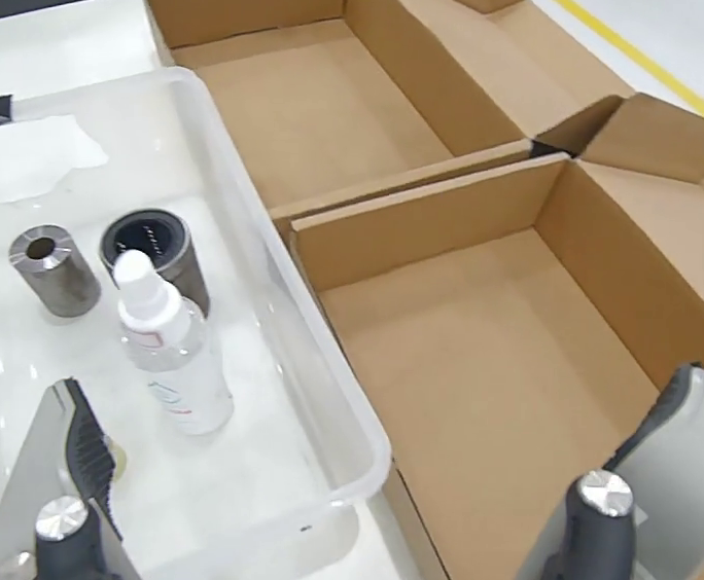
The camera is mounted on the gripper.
The distance from the camera to the surface at x=402, y=14 minus the distance to the surface at x=415, y=325 comes out to 129 mm.
In this photo, of the surface at x=88, y=248 and the surface at x=537, y=0, the one closer to the camera is the surface at x=88, y=248.
The z-distance from the camera to the surface at x=467, y=51 is 456 mm.
In this image, the depth of the surface at x=172, y=264 is roughly 282 mm.
The distance between the lens and the surface at x=23, y=244 is 308 mm.
From the surface at x=537, y=0 to the surface at x=172, y=264 it is 2241 mm.
The vector from the surface at x=23, y=244 to the surface at x=402, y=14 has a length of 376 mm.
